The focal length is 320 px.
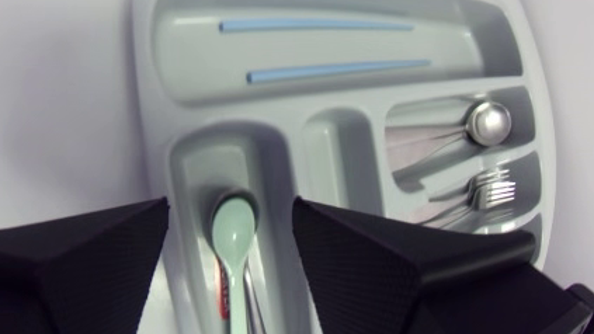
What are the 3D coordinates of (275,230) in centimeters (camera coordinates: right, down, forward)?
(-1.1, 3.6, 17.8)

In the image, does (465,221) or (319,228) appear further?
(465,221)

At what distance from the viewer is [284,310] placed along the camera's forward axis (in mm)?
182

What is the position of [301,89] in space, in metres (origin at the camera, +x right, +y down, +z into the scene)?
(0.003, -0.050, 0.202)

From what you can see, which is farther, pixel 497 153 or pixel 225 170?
pixel 497 153

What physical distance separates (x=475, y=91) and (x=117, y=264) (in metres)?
0.25

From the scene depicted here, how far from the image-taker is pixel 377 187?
175mm

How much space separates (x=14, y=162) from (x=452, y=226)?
332 millimetres

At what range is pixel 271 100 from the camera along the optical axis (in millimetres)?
153

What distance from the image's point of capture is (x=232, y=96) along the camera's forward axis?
0.18 m

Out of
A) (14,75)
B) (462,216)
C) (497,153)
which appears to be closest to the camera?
(14,75)

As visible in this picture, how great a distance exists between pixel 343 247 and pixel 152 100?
4.28 inches

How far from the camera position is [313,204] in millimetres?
105

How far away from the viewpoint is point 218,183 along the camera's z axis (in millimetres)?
176

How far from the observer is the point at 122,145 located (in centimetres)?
15.6

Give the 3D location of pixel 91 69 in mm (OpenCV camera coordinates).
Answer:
(-115, -54, 148)

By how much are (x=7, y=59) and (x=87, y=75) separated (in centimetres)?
5.7

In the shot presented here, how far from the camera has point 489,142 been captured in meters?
0.28

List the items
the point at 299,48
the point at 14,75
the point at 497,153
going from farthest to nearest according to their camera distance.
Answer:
the point at 497,153 > the point at 299,48 > the point at 14,75

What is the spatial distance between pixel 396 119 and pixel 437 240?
0.604 ft

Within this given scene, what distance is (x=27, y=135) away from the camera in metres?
0.13

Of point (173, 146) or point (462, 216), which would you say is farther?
point (462, 216)

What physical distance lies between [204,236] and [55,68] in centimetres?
13.2
